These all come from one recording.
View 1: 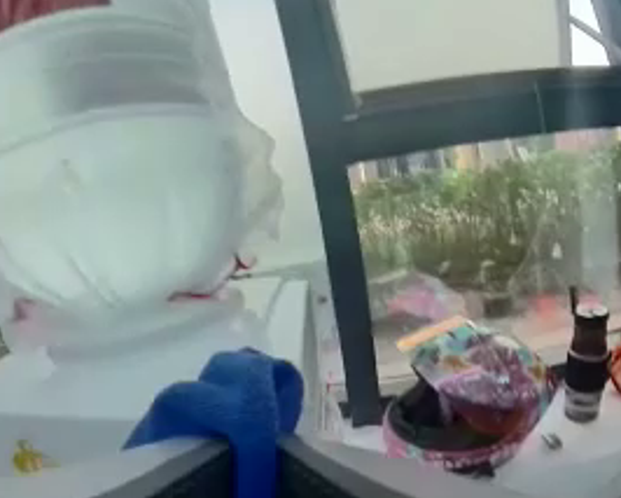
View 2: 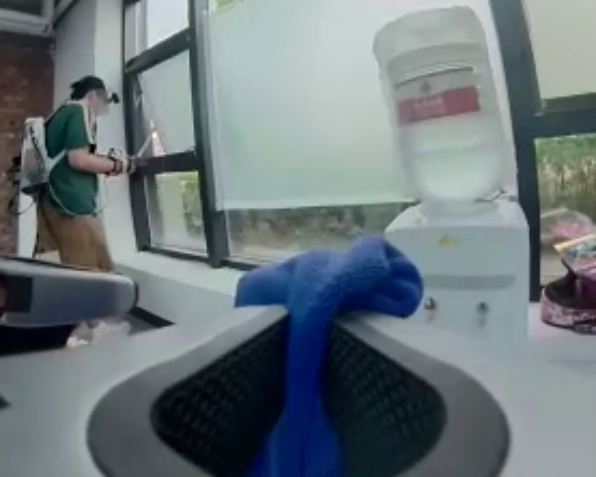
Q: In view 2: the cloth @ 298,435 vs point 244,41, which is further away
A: point 244,41
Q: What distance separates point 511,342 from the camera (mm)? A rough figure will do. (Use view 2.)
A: 626mm
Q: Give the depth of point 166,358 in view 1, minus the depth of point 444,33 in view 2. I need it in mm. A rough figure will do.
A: -346mm
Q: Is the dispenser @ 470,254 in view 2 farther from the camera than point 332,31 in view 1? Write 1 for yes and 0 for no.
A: 0
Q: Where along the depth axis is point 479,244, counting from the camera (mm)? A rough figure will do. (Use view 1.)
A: 988mm
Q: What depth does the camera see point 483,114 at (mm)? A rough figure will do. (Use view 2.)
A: 589mm
